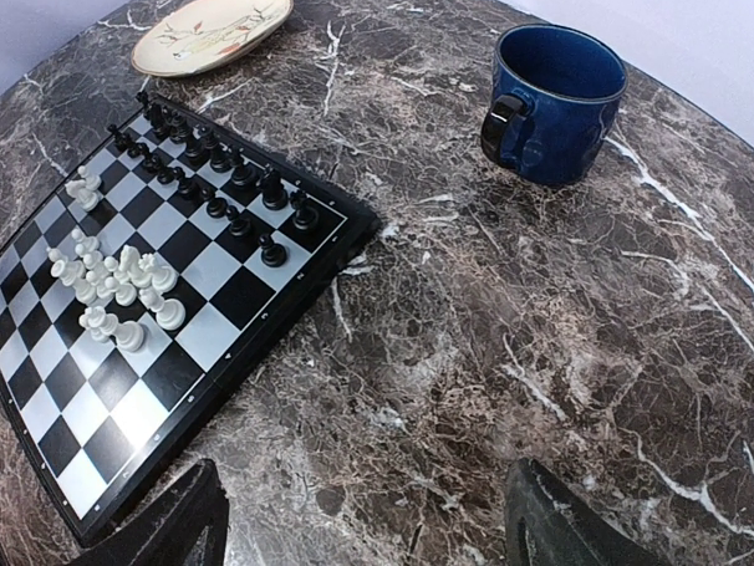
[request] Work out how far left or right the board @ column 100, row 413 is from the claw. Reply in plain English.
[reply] The side-to-side move that centers the gripper on the board @ column 100, row 413 is 0.17 m to the left.
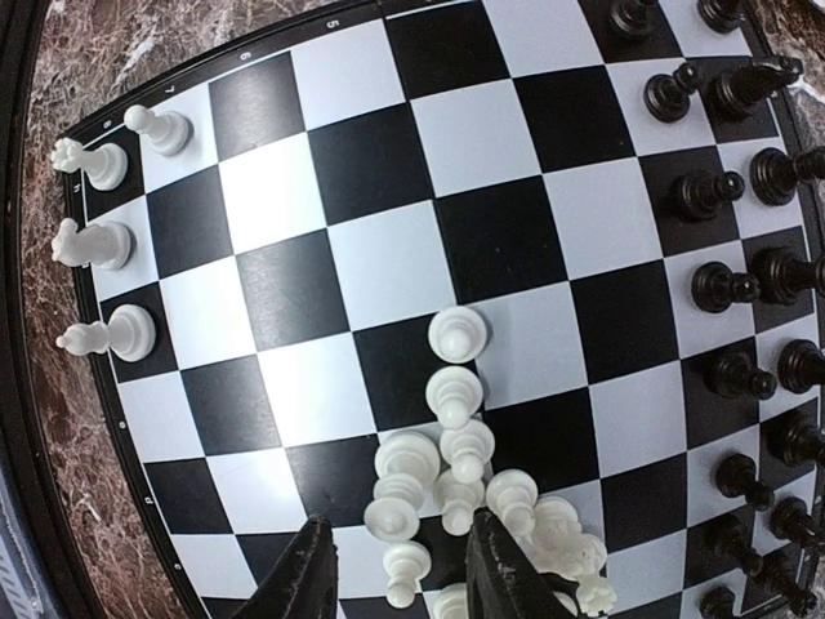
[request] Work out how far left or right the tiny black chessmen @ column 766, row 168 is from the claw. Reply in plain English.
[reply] The side-to-side move that centers the gripper on the tiny black chessmen @ column 766, row 168 is 0.12 m to the right.
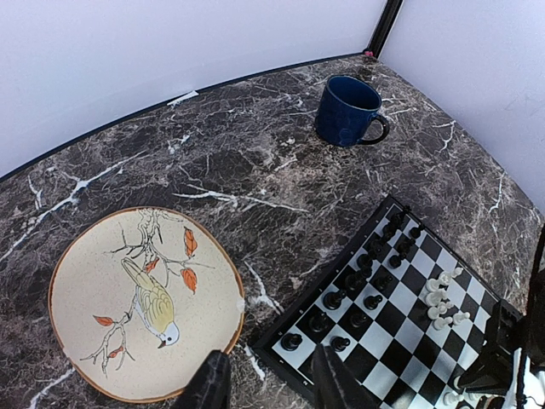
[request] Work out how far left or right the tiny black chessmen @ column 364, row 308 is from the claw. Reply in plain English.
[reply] The side-to-side move that centers the gripper on the tiny black chessmen @ column 364, row 308 is 0.10 m to the right.
